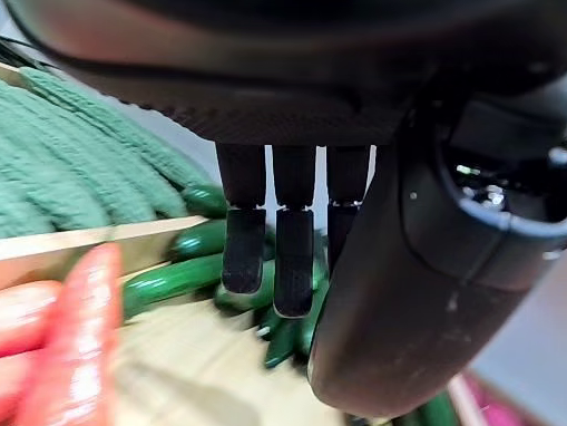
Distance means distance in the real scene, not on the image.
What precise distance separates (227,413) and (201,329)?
88 mm

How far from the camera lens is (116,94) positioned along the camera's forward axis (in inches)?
2.69

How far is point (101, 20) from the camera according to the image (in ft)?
0.170

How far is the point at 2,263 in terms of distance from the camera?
0.203 meters

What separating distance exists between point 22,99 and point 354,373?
0.520 meters

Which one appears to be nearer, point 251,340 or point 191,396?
point 191,396

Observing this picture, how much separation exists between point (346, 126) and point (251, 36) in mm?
30

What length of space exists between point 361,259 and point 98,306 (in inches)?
7.42

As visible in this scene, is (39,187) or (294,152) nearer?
(294,152)

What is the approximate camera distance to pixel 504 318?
0.058m

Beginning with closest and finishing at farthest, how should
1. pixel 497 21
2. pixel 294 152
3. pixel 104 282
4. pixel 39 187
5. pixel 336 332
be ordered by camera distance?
1. pixel 497 21
2. pixel 336 332
3. pixel 294 152
4. pixel 104 282
5. pixel 39 187

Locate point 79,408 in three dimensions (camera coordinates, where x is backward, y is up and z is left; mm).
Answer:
(-159, -88, 90)

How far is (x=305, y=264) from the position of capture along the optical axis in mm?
156

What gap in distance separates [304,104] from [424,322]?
4.8 centimetres

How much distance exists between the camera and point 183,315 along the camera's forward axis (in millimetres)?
312

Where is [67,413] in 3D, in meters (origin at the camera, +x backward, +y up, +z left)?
(-0.155, -0.087, 0.093)

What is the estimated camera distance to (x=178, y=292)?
1.063 ft

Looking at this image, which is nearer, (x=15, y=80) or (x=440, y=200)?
(x=440, y=200)

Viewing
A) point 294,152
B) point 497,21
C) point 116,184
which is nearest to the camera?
point 497,21

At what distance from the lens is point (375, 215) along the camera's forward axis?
0.208 feet

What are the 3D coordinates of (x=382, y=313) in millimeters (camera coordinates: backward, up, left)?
(-66, -21, -20)

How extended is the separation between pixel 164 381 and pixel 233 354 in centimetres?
7.7

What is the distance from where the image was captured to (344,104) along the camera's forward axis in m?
0.062
